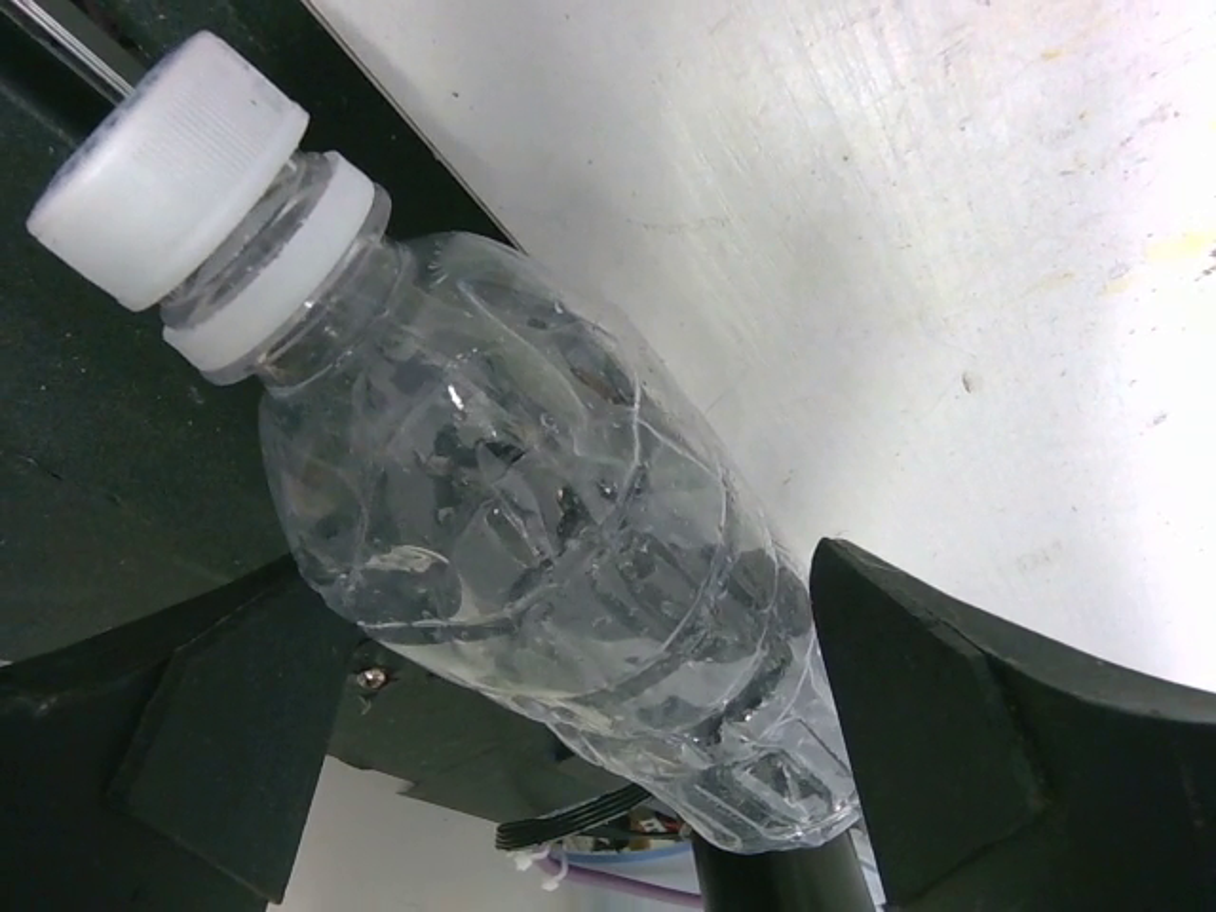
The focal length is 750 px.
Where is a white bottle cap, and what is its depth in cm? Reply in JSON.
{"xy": [183, 160], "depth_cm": 8.3}
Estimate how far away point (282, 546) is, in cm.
16.7
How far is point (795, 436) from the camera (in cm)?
16.3
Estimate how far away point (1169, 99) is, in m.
0.118
